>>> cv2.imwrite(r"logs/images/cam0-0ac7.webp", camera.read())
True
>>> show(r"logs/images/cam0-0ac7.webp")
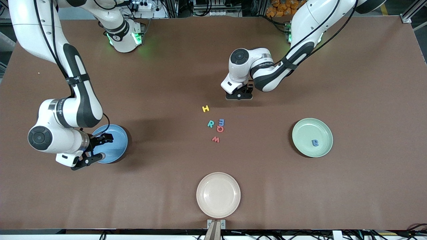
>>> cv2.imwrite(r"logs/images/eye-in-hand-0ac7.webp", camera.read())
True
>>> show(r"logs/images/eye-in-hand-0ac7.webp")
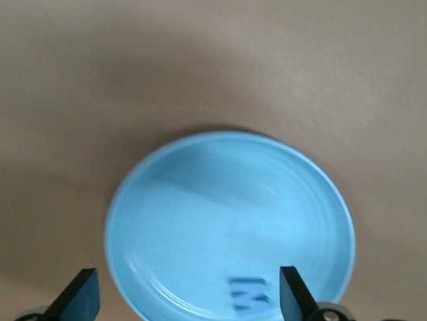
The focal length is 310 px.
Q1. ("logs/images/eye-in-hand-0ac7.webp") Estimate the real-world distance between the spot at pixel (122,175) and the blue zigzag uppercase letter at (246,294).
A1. I get 0.150 m.

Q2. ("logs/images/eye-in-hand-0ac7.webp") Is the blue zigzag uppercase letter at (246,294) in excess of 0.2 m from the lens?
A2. Yes.

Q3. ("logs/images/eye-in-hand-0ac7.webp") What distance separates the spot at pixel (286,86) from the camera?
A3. It's roughly 0.232 m from the lens.

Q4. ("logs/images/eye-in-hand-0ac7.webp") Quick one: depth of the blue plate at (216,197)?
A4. Roughly 0.253 m.

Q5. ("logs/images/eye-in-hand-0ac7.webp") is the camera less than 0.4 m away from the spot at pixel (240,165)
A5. Yes.

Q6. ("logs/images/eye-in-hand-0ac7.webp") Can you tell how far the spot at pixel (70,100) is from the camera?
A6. Looks like 0.243 m.

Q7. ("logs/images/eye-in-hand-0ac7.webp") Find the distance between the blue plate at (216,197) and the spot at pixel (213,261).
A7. They're about 0.060 m apart.

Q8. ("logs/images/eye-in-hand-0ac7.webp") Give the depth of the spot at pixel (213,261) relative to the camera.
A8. Looks like 0.269 m.

